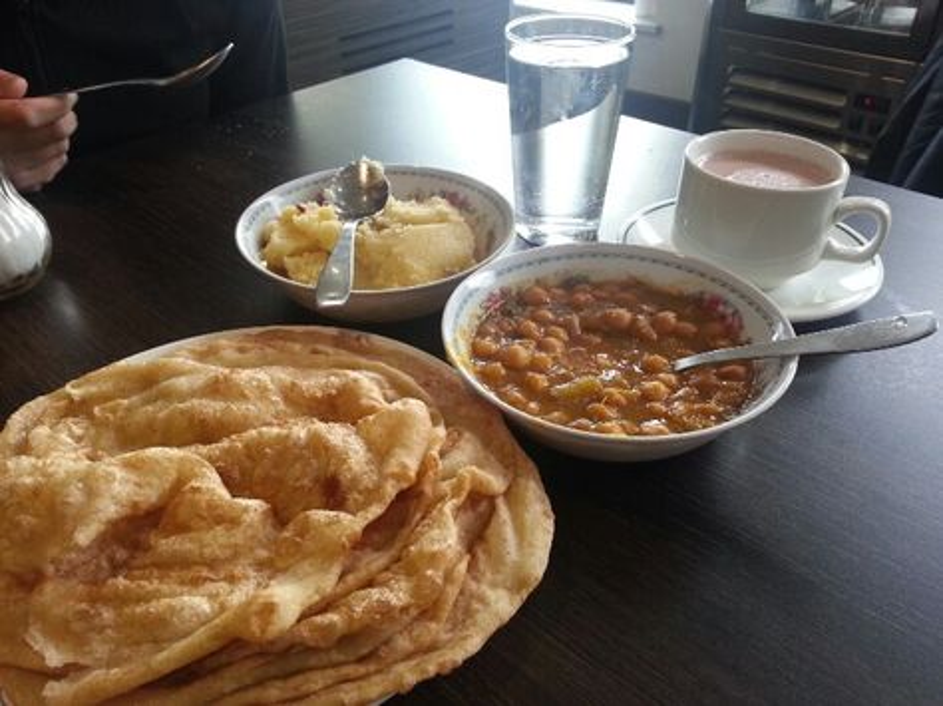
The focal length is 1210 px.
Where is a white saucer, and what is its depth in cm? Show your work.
Location: (798, 289)
Edges: (627, 223), (876, 293)
Span in the image = sqrt((876 - 627)^2 + (293 - 223)^2) = 259 px
Actual span: about 13.5 cm
Depth = focal length * actual span / span in the image = 1210 * 13.5 / 259 = 63.1 cm
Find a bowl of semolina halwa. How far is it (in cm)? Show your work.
Location: (384, 241)
Edges: (237, 247), (512, 233)
Span in the image = sqrt((512 - 237)^2 + (247 - 233)^2) = 275 px
Actual span: about 14.3 cm
Depth = focal length * actual span / span in the image = 1210 * 14.3 / 275 = 62.9 cm
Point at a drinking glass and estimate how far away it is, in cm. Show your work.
Location: (564, 120)
Edges: (552, 243), (571, 14)
Span in the image = sqrt((571 - 552)^2 + (243 - 14)^2) = 230 px
Actual span: about 12.7 cm
Depth = focal length * actual span / span in the image = 1210 * 12.7 / 230 = 66.8 cm
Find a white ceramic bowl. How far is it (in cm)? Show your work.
Location: (617, 267)
Edges: (446, 311), (796, 358)
Span in the image = sqrt((796 - 446)^2 + (358 - 311)^2) = 353 px
Actual span: about 17.0 cm
Depth = focal length * actual span / span in the image = 1210 * 17.0 / 353 = 58.3 cm
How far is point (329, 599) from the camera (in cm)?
45.6
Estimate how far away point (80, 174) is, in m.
0.80
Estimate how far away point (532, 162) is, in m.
0.69
